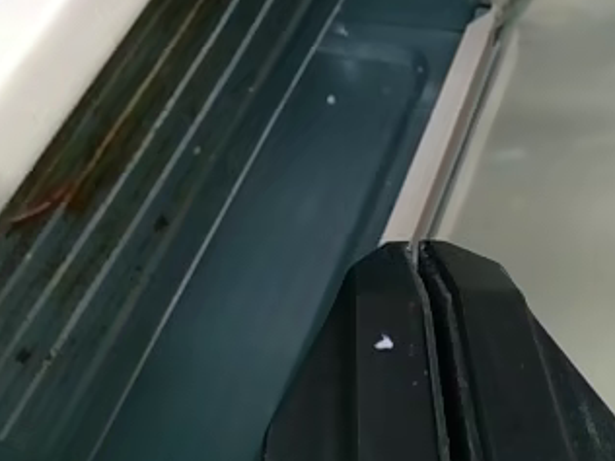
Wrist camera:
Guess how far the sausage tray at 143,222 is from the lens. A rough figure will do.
23 cm
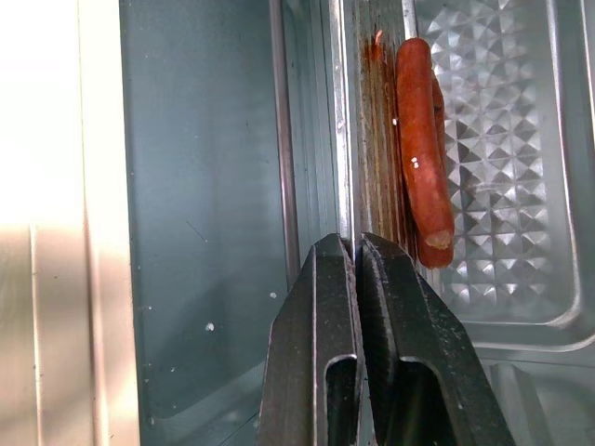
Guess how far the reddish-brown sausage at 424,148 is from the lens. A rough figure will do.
12 cm
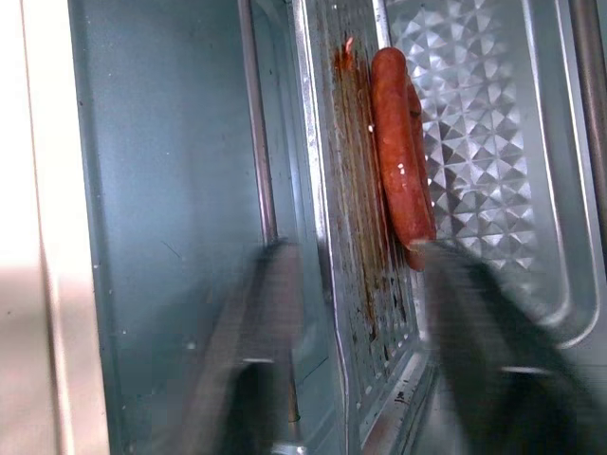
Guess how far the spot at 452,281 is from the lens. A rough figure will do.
8 cm
